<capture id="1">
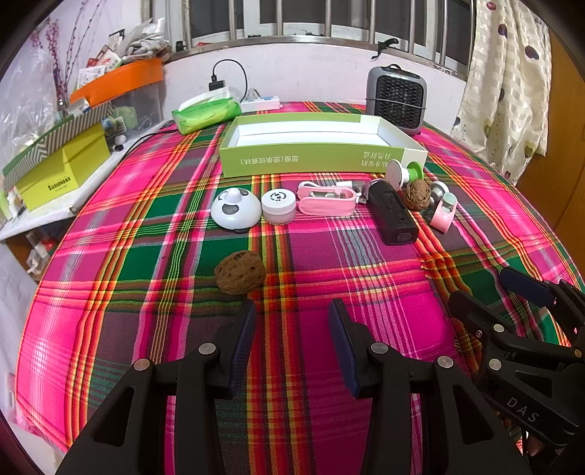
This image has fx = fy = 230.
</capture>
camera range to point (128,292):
13cm.
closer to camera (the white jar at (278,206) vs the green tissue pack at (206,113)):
The white jar.
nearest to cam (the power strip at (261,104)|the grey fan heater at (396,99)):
The grey fan heater.
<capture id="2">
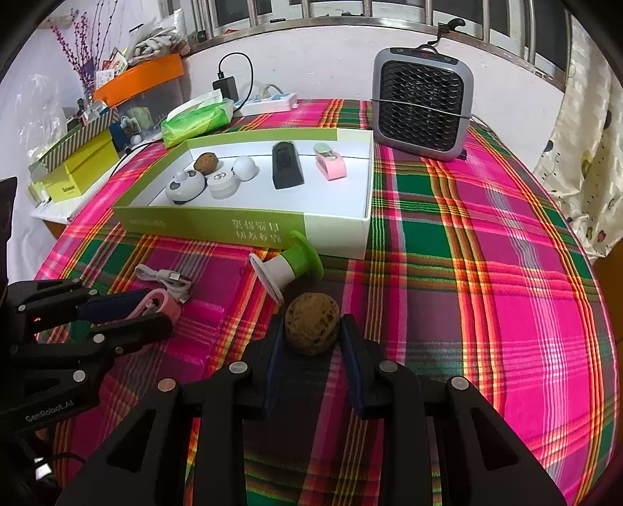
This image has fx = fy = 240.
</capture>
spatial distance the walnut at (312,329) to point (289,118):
39cm.
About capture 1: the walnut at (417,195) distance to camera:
18cm.
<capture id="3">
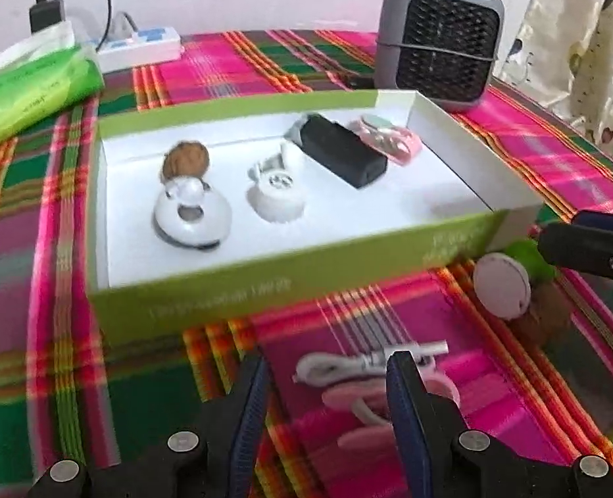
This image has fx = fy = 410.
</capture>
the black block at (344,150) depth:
25cm.
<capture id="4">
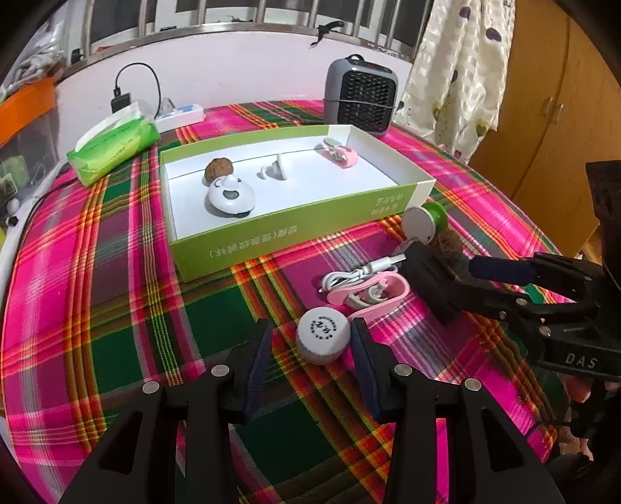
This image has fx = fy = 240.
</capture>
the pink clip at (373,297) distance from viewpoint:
14cm.
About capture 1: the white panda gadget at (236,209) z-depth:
17cm.
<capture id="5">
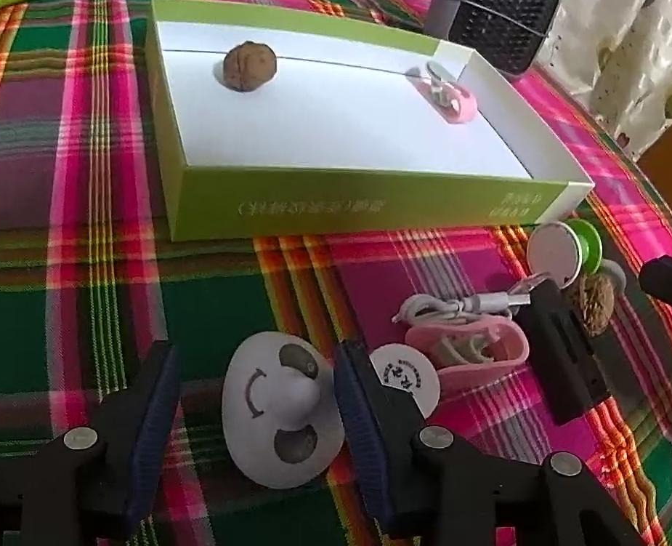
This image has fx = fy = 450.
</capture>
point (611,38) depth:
65cm.
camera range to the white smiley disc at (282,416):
11cm.
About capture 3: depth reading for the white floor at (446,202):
25cm.
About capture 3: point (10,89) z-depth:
26cm.
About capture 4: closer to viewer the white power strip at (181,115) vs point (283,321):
Point (283,321).
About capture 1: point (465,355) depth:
10cm.
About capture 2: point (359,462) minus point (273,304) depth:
-6cm.
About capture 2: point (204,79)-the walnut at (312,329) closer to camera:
The walnut at (312,329).
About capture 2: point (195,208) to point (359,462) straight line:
18cm.
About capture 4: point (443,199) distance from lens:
26cm.
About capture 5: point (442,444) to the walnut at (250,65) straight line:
20cm.
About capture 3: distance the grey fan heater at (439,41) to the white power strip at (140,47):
31cm.
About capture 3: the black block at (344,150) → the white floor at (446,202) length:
7cm.
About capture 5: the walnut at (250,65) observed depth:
21cm.
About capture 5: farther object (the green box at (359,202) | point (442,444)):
The green box at (359,202).
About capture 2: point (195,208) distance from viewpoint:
15cm.
